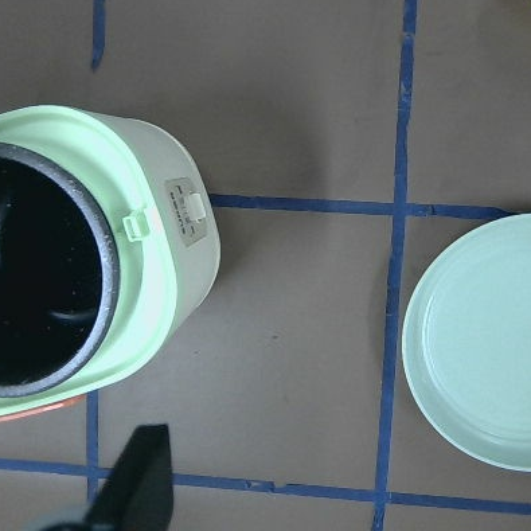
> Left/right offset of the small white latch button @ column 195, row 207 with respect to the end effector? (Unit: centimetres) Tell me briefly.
Estimate: 9.1 centimeters to the left.
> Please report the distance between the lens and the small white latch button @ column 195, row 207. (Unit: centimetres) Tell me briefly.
Estimated at 42.3 centimeters.
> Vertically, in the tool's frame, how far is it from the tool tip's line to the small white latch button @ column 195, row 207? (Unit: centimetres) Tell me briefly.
3.4 centimeters up relative to the gripper axis.
